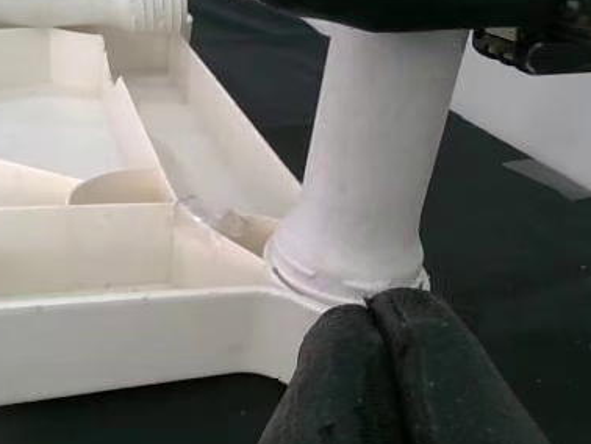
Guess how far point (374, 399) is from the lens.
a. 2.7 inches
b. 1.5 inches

a

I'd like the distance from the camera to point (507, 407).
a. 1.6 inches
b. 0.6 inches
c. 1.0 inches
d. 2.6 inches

d

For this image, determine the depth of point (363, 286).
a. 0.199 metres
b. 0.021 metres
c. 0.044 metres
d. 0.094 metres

a

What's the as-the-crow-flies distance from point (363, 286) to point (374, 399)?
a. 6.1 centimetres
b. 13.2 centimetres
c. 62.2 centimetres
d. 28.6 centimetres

b

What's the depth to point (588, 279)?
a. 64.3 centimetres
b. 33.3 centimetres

b

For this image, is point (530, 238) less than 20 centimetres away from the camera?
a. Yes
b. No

b

